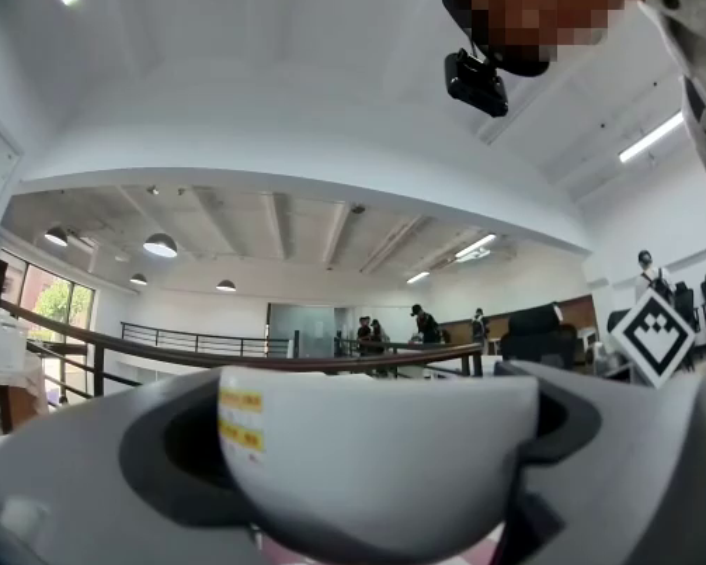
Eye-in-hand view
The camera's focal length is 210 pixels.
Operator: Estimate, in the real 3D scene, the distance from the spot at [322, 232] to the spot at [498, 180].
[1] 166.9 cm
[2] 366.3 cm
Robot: 2
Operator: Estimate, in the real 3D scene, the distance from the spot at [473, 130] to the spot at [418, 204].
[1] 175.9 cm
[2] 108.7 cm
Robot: 1
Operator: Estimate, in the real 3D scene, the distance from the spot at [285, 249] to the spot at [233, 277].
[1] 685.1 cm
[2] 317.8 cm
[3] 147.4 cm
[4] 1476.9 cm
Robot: 3
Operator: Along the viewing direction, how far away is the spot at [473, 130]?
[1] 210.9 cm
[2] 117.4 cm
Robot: 1
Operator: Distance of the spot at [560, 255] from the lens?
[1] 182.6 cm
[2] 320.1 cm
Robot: 2
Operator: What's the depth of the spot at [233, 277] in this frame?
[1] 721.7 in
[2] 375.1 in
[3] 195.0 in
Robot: 3
